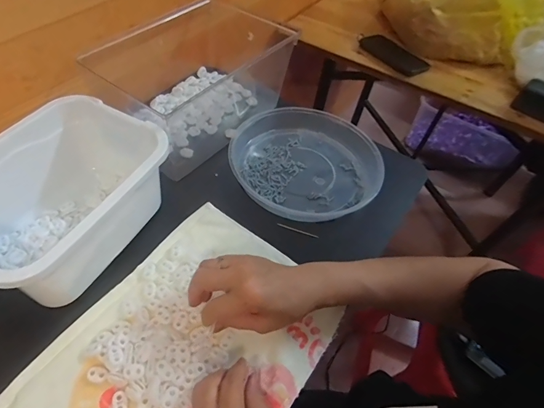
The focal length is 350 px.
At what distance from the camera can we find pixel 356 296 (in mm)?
385

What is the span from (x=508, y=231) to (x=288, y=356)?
4.014 feet

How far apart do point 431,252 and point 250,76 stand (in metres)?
1.299

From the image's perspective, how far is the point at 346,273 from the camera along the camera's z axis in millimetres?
390

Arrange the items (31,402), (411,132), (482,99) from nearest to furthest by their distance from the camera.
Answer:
(31,402) → (482,99) → (411,132)

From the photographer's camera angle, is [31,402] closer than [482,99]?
Yes

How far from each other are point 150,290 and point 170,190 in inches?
6.73

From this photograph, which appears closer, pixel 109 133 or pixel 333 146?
pixel 109 133

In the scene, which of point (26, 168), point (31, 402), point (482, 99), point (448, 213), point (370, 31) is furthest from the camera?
point (448, 213)

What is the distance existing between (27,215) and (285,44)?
0.480 m

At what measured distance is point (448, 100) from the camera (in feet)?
2.709

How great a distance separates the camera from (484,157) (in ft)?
5.961

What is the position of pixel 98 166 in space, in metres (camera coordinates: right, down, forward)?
(-0.275, -0.060, 0.524)

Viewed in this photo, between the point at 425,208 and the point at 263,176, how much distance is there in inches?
48.89

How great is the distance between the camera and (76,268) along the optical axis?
374 mm

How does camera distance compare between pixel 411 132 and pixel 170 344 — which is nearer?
pixel 170 344

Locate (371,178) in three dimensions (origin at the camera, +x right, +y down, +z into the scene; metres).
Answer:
(0.152, -0.040, 0.571)

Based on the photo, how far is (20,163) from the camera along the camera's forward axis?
1.421ft

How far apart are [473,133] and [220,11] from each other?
1465mm

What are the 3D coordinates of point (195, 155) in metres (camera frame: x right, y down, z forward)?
(-0.130, -0.081, 0.572)

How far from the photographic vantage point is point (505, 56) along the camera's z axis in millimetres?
891

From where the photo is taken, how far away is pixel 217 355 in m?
0.375

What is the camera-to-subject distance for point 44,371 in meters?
0.350
